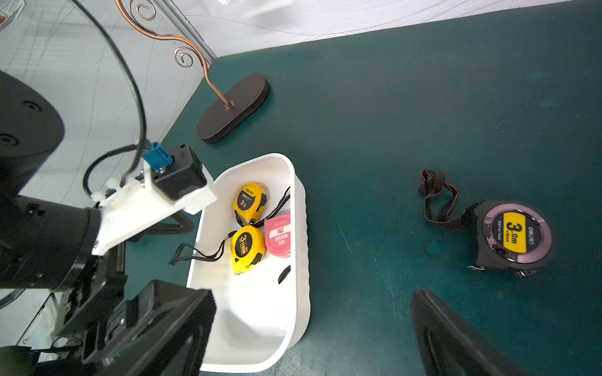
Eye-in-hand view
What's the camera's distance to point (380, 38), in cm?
44.8 cm

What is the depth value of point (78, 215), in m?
0.162 m

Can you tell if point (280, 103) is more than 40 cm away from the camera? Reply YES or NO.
YES

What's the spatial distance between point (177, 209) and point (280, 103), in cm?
36.9 cm

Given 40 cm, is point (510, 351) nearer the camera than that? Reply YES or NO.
YES

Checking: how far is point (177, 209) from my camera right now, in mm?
185 mm

